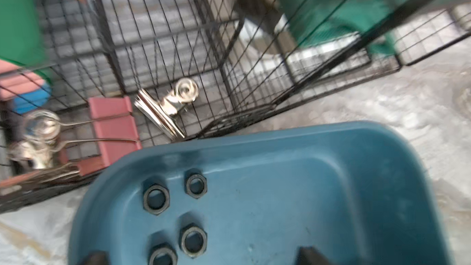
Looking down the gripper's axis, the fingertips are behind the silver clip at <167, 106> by 4 inches.
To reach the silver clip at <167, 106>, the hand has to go left.
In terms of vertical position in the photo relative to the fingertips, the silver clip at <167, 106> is further up.
